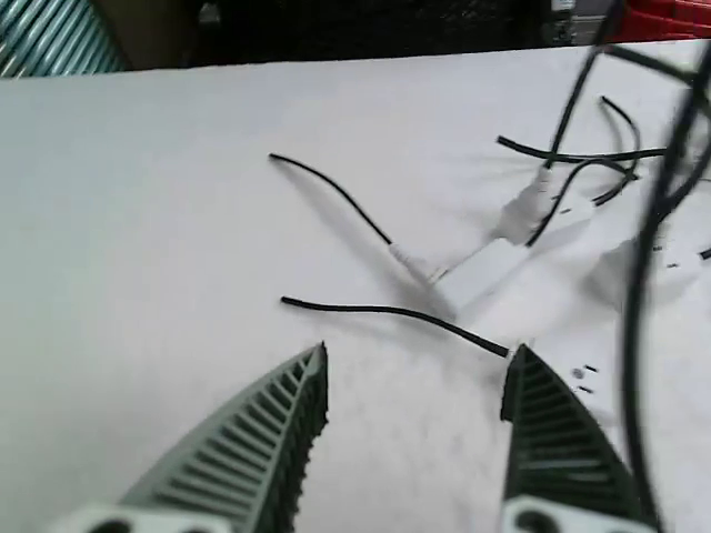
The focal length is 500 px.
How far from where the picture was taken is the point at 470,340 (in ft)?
0.840

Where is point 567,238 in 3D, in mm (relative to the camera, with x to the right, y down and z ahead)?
(125, -17, 299)

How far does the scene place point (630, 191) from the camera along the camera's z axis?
1.049ft

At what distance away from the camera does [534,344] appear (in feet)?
0.872

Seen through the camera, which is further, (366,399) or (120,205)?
(120,205)

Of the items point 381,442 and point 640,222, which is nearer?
point 381,442

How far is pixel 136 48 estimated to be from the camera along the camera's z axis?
37.11 inches

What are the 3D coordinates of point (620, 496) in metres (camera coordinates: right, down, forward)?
(0.042, 0.037, 0.080)

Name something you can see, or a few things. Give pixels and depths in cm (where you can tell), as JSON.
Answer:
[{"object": "loose black wire", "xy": [388, 310]}, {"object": "white outlet", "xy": [486, 271], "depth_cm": 25.8}]

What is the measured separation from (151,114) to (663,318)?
14.89 inches

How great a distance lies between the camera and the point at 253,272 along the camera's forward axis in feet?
0.994

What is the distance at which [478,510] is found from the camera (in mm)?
223

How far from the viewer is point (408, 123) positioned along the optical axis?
37.0 centimetres

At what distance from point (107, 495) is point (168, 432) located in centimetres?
3.7

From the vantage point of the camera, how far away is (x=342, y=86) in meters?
0.401

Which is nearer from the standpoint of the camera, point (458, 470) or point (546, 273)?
point (458, 470)

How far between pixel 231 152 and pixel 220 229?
72 mm

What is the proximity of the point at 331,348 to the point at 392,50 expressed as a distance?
0.531m
